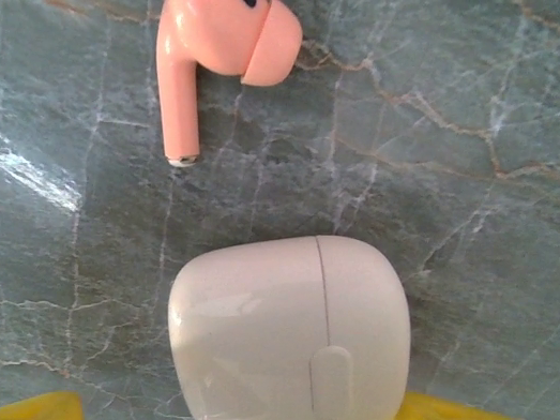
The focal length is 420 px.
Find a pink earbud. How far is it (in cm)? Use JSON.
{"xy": [245, 38], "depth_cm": 6.2}
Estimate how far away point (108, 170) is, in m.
0.082
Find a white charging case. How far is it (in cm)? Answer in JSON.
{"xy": [288, 329], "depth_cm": 7.3}
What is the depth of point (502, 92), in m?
0.072
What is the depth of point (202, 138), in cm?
7.8
